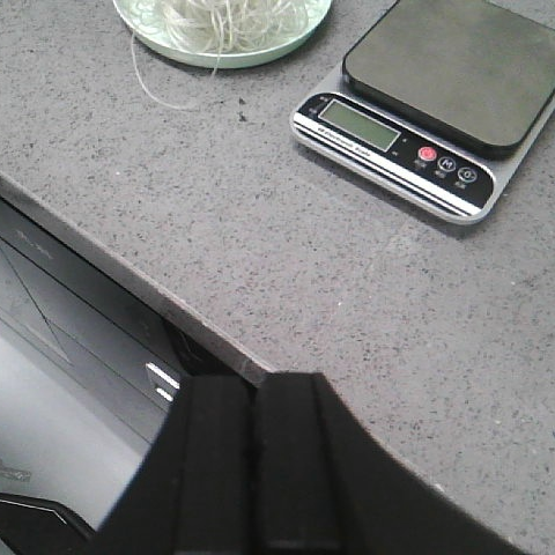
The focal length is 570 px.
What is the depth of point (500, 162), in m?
0.380
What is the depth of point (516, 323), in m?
0.344
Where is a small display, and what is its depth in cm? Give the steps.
Position in the image: (379, 135)
Opposite edges: (325, 109), (393, 142)
Size in pixels = sqrt((393 - 325)^2 + (142 - 109)^2) = 76 px
True size ≈ 5.3 cm
Depth = focal length * true size / size in pixels = 570 * 5.3 / 76 = 39.8 cm
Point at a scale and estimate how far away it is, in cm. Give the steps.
Position in the image: (434, 109)
Opposite edges: (355, 45), (532, 144)
Size in pixels = sqrt((532 - 355)^2 + (144 - 45)^2) = 203 px
True size ≈ 14.0 cm
Depth = focal length * true size / size in pixels = 570 * 14.0 / 203 = 39.3 cm
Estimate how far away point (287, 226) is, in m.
0.376
